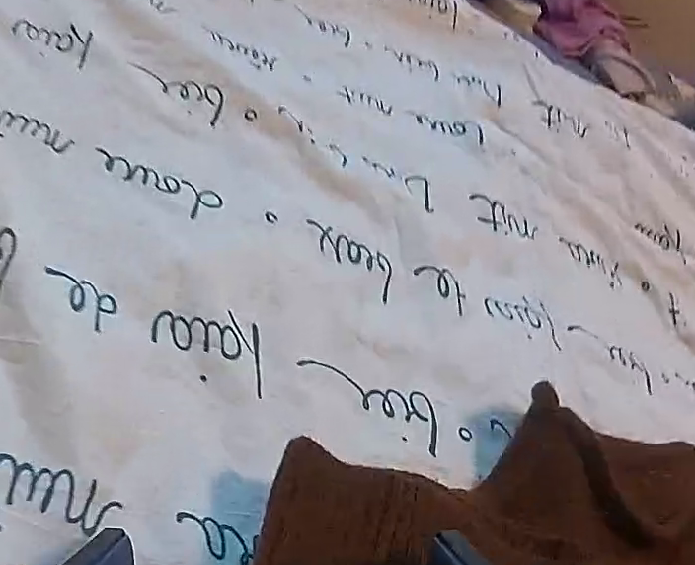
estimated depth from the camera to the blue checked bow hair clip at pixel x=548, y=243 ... Can't see any blue checked bow hair clip.
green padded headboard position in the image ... No green padded headboard in view.
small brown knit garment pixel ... x=590, y=530
